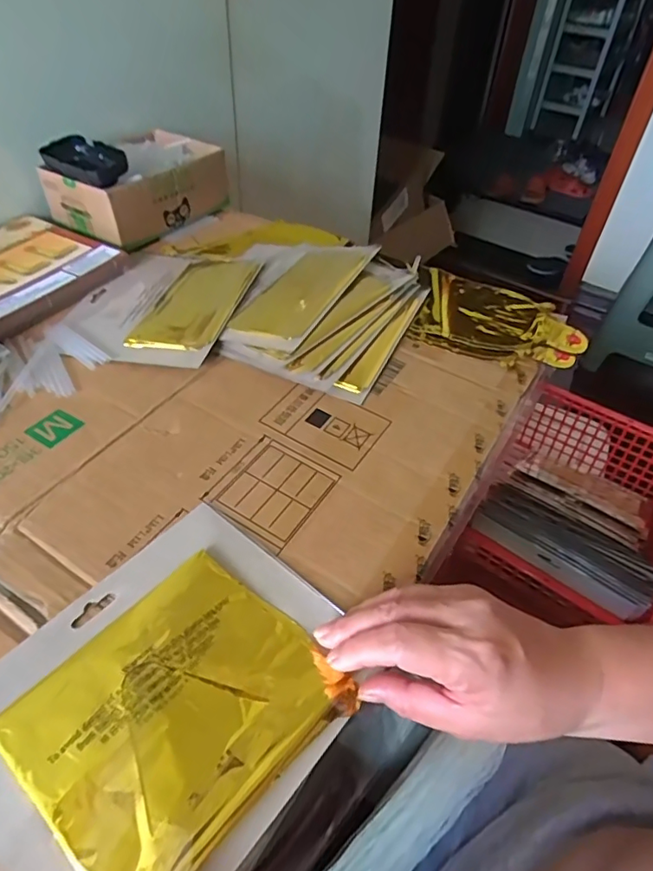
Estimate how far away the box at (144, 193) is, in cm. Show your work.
Edge pixels: (51, 218), (225, 164)
Real span: about 22.0 cm
Span in the image = sqrt((225 - 51)^2 + (218 - 164)^2) = 182 px
Focal length: about 540 px
Distance from the camera = focal length * real span / span in the image = 540 * 22.0 / 182 = 65.3 cm
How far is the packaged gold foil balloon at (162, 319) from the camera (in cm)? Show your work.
Edge pixels: (64, 321), (260, 265)
Real span: about 20.4 cm
Span in the image = sqrt((260 - 64)^2 + (321 - 265)^2) = 204 px
Distance from the camera = focal length * real span / span in the image = 540 * 20.4 / 204 = 54.0 cm
